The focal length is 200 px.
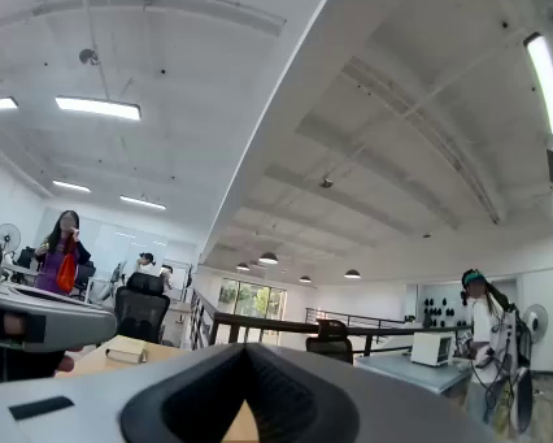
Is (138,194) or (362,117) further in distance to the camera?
(138,194)

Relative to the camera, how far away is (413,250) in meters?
5.42

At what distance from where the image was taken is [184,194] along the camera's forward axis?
5112 millimetres

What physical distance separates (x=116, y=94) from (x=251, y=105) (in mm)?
2218

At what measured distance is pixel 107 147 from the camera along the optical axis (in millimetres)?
3432

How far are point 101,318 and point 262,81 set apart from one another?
9.664 ft

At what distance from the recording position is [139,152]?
371.5 centimetres

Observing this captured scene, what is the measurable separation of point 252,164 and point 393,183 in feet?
10.02

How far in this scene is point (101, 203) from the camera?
175.90 inches

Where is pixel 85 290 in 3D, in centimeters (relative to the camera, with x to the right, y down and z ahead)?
(-509.4, 171.6, 350.7)

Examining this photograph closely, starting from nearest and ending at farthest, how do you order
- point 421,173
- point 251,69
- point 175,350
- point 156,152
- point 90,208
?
1. point 175,350
2. point 251,69
3. point 421,173
4. point 156,152
5. point 90,208

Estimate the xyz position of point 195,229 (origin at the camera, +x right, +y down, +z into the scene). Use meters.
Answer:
(-2.455, 0.201, 5.587)

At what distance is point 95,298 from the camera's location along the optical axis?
3497mm

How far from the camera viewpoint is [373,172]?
10.861 ft

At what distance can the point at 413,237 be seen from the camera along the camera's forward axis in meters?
5.51

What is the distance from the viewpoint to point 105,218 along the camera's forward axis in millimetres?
4469

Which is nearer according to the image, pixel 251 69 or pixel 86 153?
pixel 251 69

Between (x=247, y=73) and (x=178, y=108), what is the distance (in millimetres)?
1292

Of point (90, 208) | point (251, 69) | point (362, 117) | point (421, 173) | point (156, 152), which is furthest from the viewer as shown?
point (90, 208)

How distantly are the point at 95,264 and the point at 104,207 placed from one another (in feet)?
5.70

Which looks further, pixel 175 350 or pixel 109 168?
pixel 109 168

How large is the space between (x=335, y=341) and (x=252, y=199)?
4.29 m

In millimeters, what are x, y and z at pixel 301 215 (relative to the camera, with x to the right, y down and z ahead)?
(727, -190, 5651)
